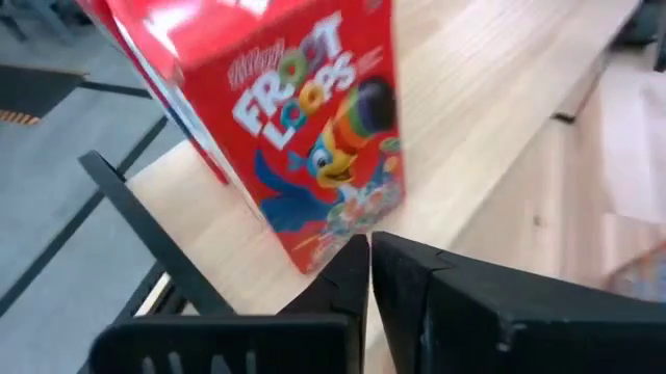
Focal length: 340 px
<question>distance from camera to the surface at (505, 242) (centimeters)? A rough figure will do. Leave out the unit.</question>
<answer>33</answer>
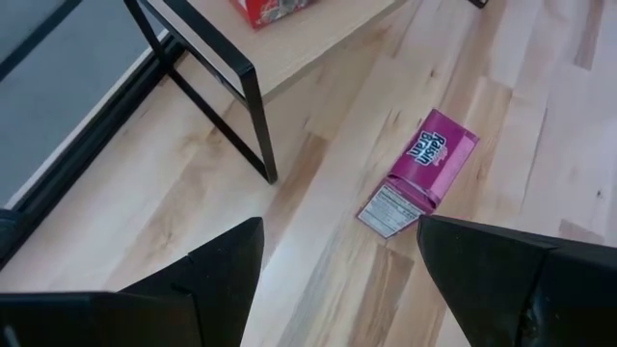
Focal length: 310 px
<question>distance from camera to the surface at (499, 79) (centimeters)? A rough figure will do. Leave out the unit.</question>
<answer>41</answer>
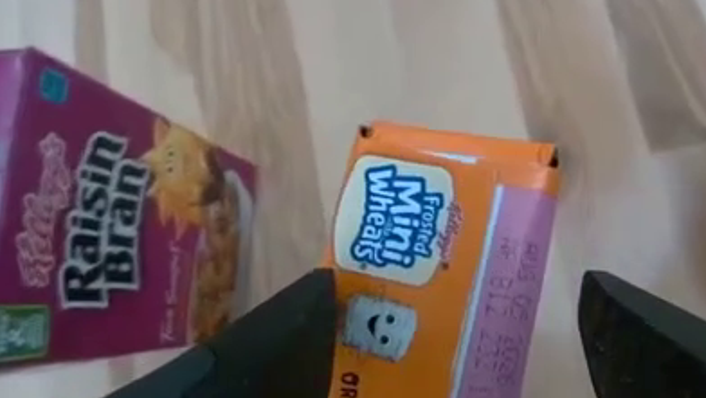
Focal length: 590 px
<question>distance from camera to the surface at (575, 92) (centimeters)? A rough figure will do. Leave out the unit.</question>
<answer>23</answer>
